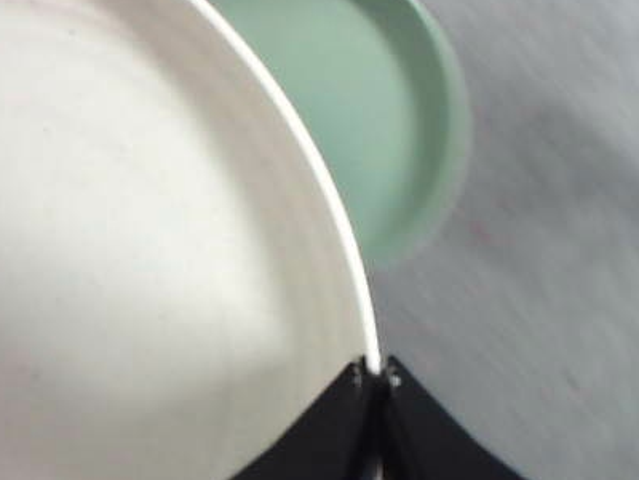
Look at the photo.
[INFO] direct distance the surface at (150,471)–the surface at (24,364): 0.037 metres
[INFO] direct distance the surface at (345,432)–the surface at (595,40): 0.731 metres
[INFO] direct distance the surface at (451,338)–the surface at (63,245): 0.377 metres
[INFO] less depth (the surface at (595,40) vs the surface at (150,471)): the surface at (150,471)
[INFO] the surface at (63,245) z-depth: 0.165 metres
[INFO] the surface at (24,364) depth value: 0.168 metres
